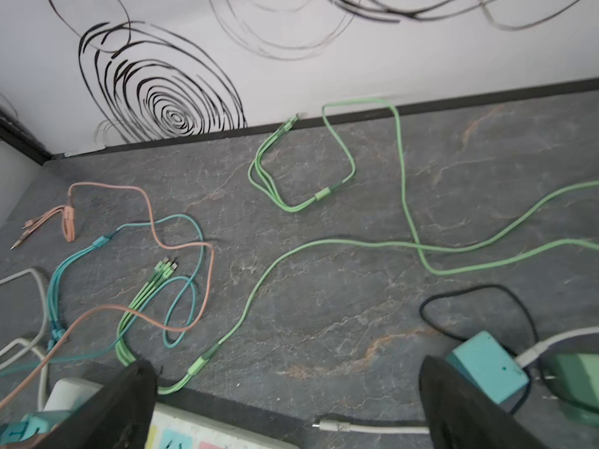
How much lateral travel brings the tool tip in line with the square teal adapter plug seen at (480,359) (mm)? Count left as positive. -> -155
Is the white power strip left or right of the gripper, and by how much (mm)? Use signs: + is left. -> 86
how far ahead of the gripper tips is the square teal adapter plug seen at (480,359) along its axis
Use mm. -> 87
How far must I push the gripper forward so the fingertips line up with the white power strip (mm)? -> 83
